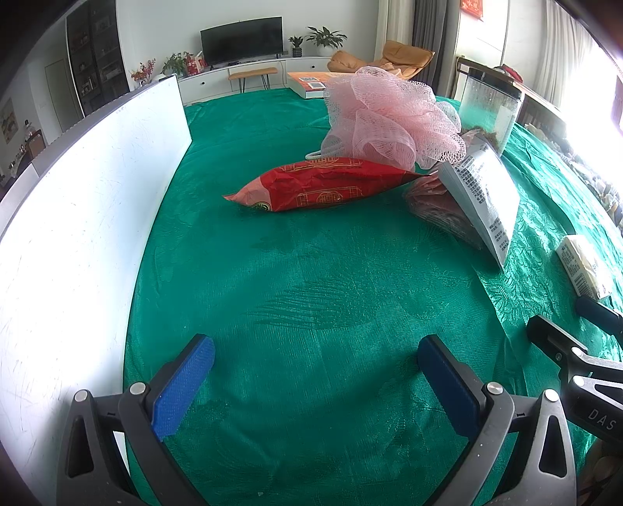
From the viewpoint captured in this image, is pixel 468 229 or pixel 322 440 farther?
pixel 468 229

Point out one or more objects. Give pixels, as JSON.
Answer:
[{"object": "board", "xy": [90, 187]}]

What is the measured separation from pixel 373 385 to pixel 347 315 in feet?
0.124

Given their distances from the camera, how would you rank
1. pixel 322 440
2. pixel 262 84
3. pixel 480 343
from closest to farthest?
pixel 322 440
pixel 480 343
pixel 262 84

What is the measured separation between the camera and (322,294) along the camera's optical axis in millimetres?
128

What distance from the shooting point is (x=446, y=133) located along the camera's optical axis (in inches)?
4.88

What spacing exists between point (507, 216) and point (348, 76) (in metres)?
0.161

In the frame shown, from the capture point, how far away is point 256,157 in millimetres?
214

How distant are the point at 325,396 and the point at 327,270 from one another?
0.069 metres

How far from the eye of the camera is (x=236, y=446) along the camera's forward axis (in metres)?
0.081

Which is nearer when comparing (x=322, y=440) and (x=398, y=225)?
(x=322, y=440)

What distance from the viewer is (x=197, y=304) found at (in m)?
0.123

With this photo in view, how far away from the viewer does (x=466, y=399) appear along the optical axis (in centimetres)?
6.0

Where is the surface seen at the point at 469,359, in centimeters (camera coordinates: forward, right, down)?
(10.3, 8.3, 5.0)

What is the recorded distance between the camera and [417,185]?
157 mm

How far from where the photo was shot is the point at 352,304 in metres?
0.124

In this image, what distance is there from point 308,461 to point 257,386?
4.3 cm

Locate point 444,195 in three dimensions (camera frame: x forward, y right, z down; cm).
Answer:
(15.0, 9.4, -5.2)
